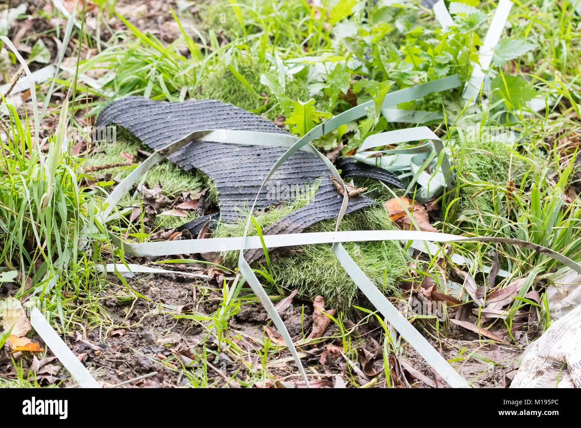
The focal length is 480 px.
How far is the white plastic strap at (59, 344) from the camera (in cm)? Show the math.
Endpoints: (30, 311), (92, 388)
Actual span ≈ 33.1 cm
Apparent span = √((92 − 30)² + (388 − 311)²) = 99 px
Distance = focal length × actual span / apparent span = 480 × 33.1 / 99 = 160.5 cm
